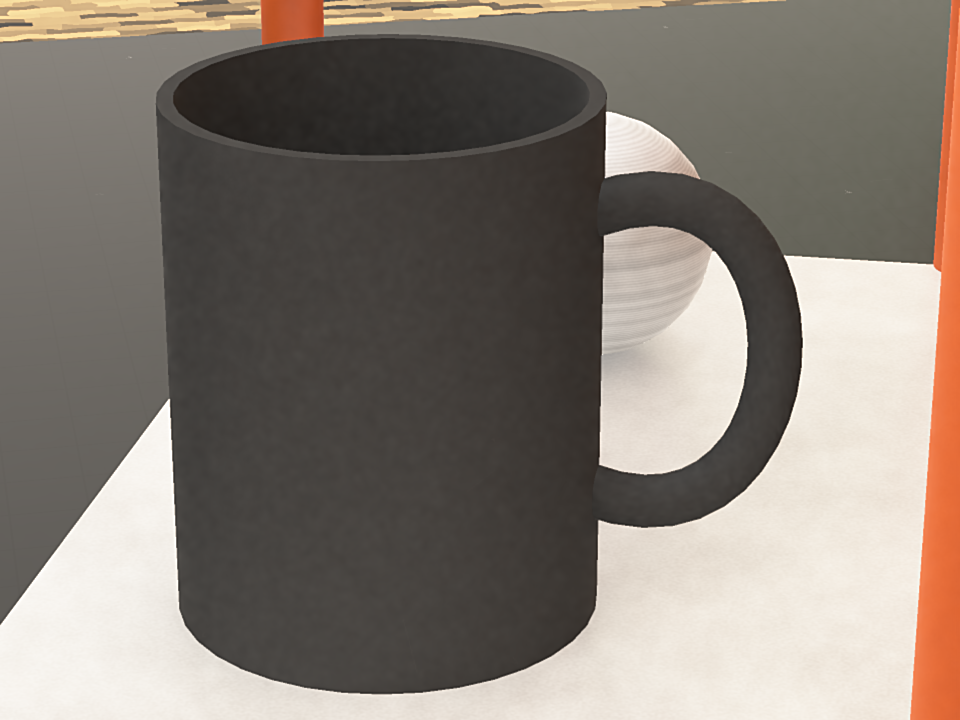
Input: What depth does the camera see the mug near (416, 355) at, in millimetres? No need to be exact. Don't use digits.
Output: four hundred fifty-one millimetres
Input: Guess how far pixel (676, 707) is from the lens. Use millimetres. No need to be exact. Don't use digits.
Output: four hundred seventy-one millimetres
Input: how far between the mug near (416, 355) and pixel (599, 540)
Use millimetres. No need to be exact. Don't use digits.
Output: ninety-seven millimetres
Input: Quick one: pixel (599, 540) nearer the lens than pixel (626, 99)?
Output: yes
